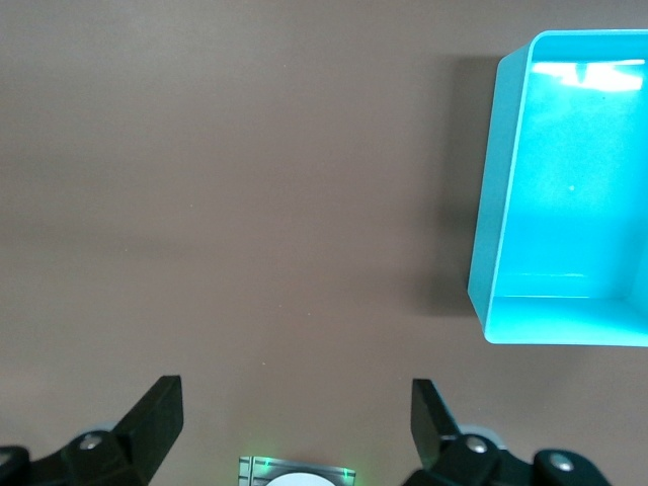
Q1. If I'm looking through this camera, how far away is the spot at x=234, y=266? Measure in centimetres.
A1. 53.8 cm.

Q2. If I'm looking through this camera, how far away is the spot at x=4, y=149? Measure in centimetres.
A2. 49.6 cm.

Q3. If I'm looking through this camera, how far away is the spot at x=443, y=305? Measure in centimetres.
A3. 54.5 cm.

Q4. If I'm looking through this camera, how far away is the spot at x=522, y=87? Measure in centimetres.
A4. 36.0 cm.

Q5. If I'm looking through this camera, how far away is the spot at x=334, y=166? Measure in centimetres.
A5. 48.7 cm.

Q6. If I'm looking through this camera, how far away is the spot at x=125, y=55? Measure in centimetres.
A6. 45.3 cm.

